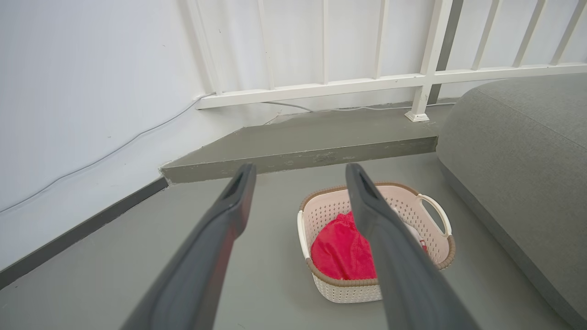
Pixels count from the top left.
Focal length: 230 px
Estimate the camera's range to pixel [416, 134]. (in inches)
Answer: about 32.2 inches
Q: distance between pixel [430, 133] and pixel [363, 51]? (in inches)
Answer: about 17.6 inches
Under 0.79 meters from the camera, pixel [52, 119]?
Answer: yes
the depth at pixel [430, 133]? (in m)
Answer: about 0.820 meters
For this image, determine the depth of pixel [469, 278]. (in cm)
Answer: about 46.8 centimeters
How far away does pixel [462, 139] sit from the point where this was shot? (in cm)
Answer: about 54.9 centimeters
